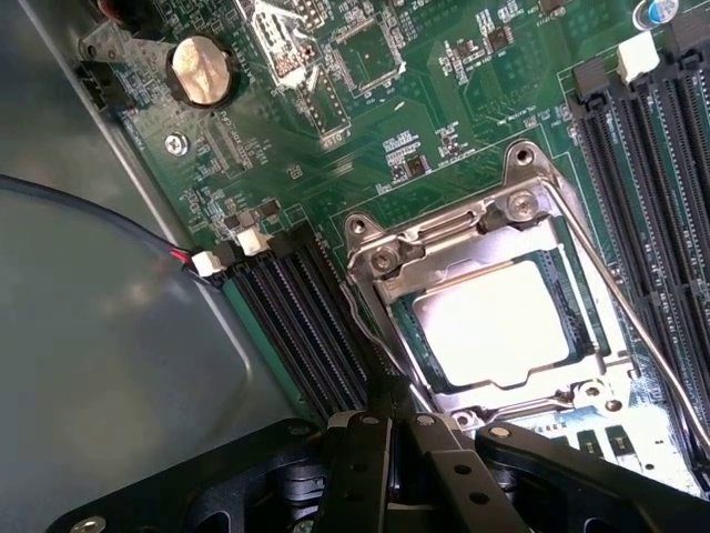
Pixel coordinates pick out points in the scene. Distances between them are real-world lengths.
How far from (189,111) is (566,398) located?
166 mm

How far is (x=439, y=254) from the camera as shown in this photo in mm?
140

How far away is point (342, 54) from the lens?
0.428ft

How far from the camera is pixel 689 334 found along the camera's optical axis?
0.444 feet

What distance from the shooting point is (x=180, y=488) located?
0.269 ft

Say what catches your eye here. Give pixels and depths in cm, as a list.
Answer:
- cpu [508, 329]: 14.4 cm
- socket [488, 239]: 13.4 cm

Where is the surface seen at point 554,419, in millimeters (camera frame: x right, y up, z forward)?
(75, -55, 162)

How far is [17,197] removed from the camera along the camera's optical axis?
117mm

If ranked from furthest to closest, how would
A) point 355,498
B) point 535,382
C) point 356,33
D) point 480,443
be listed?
point 535,382
point 356,33
point 480,443
point 355,498

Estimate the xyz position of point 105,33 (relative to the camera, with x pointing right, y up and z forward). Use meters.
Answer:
(-0.083, 0.080, 0.145)

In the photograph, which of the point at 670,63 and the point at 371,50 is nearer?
the point at 670,63

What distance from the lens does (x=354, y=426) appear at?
10.6 centimetres

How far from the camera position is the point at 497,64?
122mm

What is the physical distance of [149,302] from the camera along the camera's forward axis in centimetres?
14.4

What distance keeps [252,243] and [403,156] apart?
0.056 m

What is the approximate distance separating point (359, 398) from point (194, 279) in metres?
0.080

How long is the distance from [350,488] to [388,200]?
9.2 centimetres

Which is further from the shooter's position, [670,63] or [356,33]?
[356,33]
